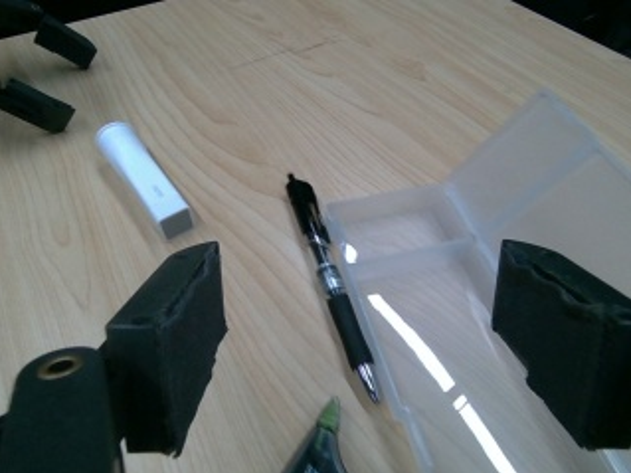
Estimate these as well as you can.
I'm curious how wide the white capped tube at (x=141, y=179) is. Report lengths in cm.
1.9 centimeters
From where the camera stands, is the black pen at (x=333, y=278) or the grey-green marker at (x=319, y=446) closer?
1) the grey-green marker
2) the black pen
1) the grey-green marker
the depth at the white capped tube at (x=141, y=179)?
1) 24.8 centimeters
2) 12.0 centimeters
1) 24.8 centimeters
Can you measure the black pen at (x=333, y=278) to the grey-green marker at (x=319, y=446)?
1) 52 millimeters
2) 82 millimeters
2) 82 millimeters
